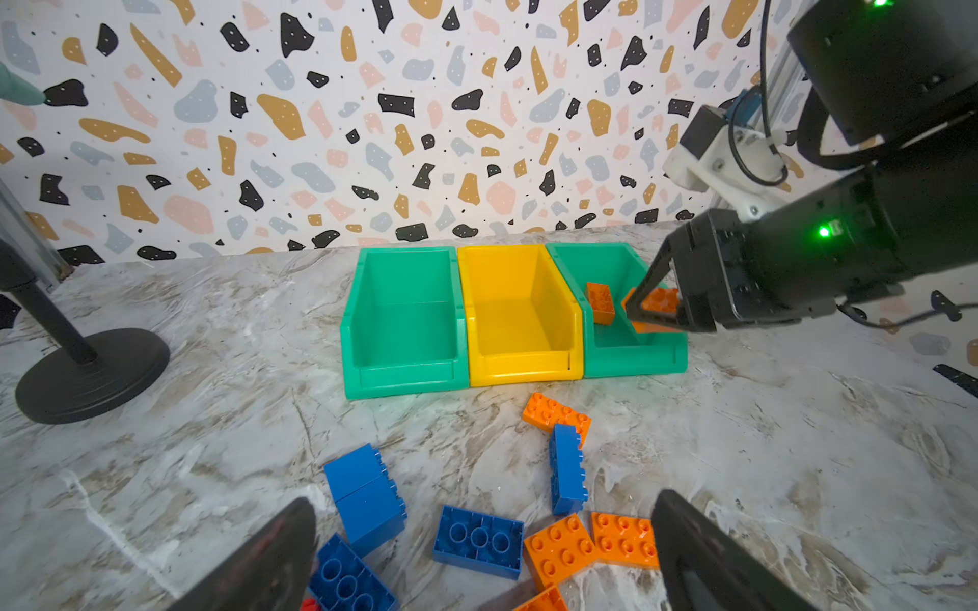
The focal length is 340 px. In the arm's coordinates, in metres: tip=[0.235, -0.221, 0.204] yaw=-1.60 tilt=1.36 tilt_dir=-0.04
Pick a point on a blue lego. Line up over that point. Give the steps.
Blue lego: at (477, 539)
Spot straight below the gripper: below the image
Gap right in the image ~ 0.009 m
Gap up in the image ~ 0.058 m
Image right, in the arm's axes = (cos(yaw), sin(yaw)) = (cos(-1.60), sin(-1.60)) = (-0.029, -1.000)
Image up, in the arm's axes = (-sin(yaw), cos(yaw)) = (1.000, -0.029)
Move = gap right * image right + gap up * image up = 0.009 * (-0.029, -1.000) + 0.058 * (1.000, -0.029) = (0.058, -0.011) m
New position = tip + move = (0.235, -0.221) + (0.058, -0.011) = (0.293, -0.232) m
Distance to move = sqrt(0.058**2 + (-0.011)**2) = 0.059 m
Lined up before moving (within 0.02 m)? 0.059 >= 0.02, so no
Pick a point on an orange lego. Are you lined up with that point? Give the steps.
Orange lego: at (623, 535)
Spot straight below the gripper: below the image
Gap right in the image ~ 0.123 m
Gap up in the image ~ 0.066 m
Image right, in the arm's axes = (cos(yaw), sin(yaw)) = (cos(-1.60), sin(-1.60)) = (-0.029, -1.000)
Image up, in the arm's axes = (-sin(yaw), cos(yaw)) = (1.000, -0.029)
Move = gap right * image right + gap up * image up = 0.123 * (-0.029, -1.000) + 0.066 * (1.000, -0.029) = (0.062, -0.125) m
New position = tip + move = (0.235, -0.221) + (0.062, -0.125) = (0.297, -0.346) m
Distance to move = sqrt(0.062**2 + (-0.125)**2) = 0.140 m
Lined up (within 0.02 m)? 0.140 >= 0.02, so no
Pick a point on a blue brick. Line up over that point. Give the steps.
Blue brick: at (568, 493)
Spot straight below the gripper: below the image
Gap right in the image ~ 0.080 m
Gap up in the image ~ 0.085 m
Image right, in the arm's axes = (cos(yaw), sin(yaw)) = (cos(-1.60), sin(-1.60)) = (-0.029, -1.000)
Image up, in the arm's axes = (-sin(yaw), cos(yaw)) = (1.000, -0.029)
Move = gap right * image right + gap up * image up = 0.080 * (-0.029, -1.000) + 0.085 * (1.000, -0.029) = (0.083, -0.082) m
New position = tip + move = (0.235, -0.221) + (0.083, -0.082) = (0.318, -0.303) m
Distance to move = sqrt(0.083**2 + (-0.082)**2) = 0.117 m
Lined up before moving (within 0.02 m)? 0.117 >= 0.02, so no
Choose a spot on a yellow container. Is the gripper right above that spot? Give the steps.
Yellow container: at (524, 316)
Spot straight below the gripper: below the image
Gap right in the image ~ 0.072 m
Gap up in the image ~ 0.324 m
Image right, in the arm's axes = (cos(yaw), sin(yaw)) = (cos(-1.60), sin(-1.60)) = (-0.029, -1.000)
Image up, in the arm's axes = (-sin(yaw), cos(yaw)) = (1.000, -0.029)
Move = gap right * image right + gap up * image up = 0.072 * (-0.029, -1.000) + 0.324 * (1.000, -0.029) = (0.322, -0.081) m
New position = tip + move = (0.235, -0.221) + (0.322, -0.081) = (0.557, -0.302) m
Distance to move = sqrt(0.322**2 + (-0.081)**2) = 0.332 m
Lined up (within 0.02 m)? 0.332 >= 0.02, so no
